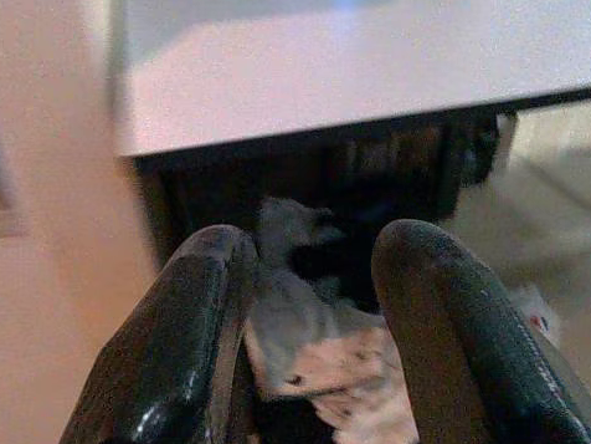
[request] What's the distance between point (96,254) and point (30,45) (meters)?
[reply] ~0.205 meters
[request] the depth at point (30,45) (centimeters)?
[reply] ~35.0 centimeters
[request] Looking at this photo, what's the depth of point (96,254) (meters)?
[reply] ~0.479 meters
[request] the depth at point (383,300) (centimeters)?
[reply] ~10.6 centimeters
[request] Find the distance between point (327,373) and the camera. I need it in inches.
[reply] ~27.2 inches
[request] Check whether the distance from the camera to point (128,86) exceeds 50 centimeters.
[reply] no
